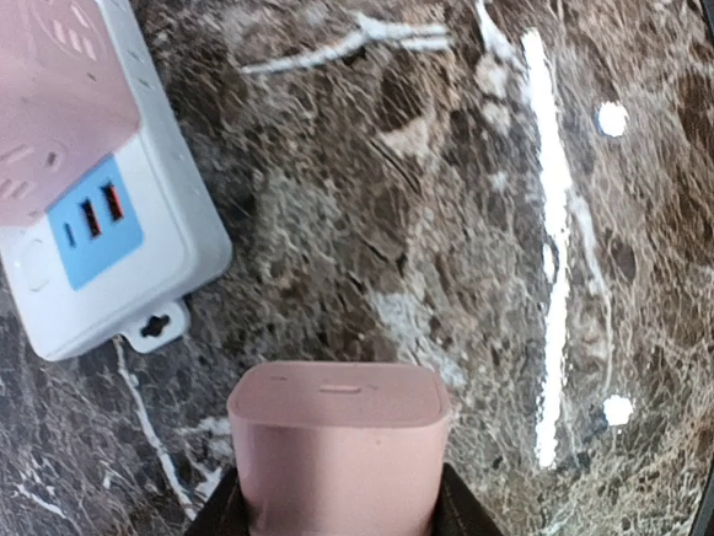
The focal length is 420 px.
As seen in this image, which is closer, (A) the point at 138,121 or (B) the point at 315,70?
(A) the point at 138,121

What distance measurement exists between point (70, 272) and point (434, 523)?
0.122 m

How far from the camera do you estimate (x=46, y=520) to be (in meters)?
0.158

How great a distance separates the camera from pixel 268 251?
132 millimetres

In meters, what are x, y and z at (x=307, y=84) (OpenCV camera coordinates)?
(-0.015, -0.059, 0.127)

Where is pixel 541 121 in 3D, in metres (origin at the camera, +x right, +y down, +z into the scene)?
(0.058, -0.046, 0.119)

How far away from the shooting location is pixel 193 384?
0.139 meters

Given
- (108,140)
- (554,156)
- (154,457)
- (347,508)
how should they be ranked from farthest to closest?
1. (154,457)
2. (554,156)
3. (108,140)
4. (347,508)

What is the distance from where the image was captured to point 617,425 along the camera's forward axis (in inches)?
4.78

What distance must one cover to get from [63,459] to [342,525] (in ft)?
0.533

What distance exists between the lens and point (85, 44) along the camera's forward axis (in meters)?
0.084

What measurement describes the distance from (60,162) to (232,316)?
0.240 feet

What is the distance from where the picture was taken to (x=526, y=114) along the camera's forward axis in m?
0.119

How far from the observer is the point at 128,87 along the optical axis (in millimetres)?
103

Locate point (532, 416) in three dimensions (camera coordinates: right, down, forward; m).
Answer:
(0.058, 0.048, 0.125)

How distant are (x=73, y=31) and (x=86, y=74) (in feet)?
0.053

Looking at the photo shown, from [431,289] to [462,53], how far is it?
7.6 centimetres

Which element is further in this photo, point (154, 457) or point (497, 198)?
point (154, 457)

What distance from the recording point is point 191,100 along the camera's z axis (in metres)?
0.132

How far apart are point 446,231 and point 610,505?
0.402 ft

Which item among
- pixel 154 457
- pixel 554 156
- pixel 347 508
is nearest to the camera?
pixel 347 508

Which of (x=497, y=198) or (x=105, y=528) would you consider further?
(x=105, y=528)

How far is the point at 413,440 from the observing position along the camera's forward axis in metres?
0.068
